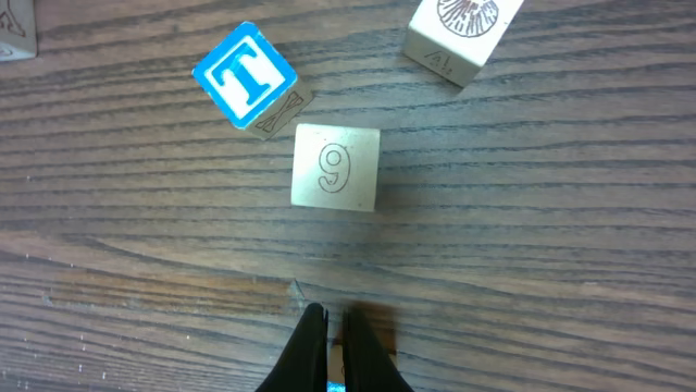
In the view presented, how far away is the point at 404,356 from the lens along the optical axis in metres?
0.156

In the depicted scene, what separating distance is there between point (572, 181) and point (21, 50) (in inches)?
10.00

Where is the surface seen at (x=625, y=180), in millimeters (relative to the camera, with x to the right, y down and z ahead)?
(116, -6, 145)

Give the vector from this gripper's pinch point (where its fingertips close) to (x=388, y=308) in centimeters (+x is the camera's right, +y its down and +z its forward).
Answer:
(2.0, 1.6, 6.2)

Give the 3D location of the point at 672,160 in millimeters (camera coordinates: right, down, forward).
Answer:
(134, -14, 143)

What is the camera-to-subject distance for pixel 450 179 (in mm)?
152

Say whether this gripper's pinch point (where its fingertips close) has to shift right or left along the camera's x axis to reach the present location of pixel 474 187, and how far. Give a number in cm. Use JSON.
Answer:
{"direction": "right", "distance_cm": 5.6}

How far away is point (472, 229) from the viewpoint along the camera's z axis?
0.497ft

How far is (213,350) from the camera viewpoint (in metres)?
0.165

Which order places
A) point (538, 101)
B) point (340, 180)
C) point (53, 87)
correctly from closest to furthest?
point (340, 180) → point (538, 101) → point (53, 87)

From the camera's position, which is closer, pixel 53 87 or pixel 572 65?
pixel 572 65

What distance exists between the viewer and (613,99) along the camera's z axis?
0.144 metres

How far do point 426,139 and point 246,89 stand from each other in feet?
0.252

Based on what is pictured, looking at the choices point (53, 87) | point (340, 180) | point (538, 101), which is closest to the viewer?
point (340, 180)

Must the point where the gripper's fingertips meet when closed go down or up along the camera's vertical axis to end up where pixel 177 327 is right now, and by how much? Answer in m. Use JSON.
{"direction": "down", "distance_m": 0.028}

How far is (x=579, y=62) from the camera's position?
0.476 feet

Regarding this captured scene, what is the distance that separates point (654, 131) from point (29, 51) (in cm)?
28.0

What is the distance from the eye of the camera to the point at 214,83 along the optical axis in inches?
5.11

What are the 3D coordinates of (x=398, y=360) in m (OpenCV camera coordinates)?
(0.024, 0.074, 0.157)

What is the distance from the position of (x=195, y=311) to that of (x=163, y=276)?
23mm

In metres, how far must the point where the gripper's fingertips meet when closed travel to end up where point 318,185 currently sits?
0.051

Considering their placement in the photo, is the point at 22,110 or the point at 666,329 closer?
the point at 666,329

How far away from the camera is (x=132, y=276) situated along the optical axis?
16.8cm

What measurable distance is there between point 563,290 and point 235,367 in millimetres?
151

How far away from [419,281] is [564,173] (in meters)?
0.076

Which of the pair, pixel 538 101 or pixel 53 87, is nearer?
pixel 538 101

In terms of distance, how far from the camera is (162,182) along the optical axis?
165 mm
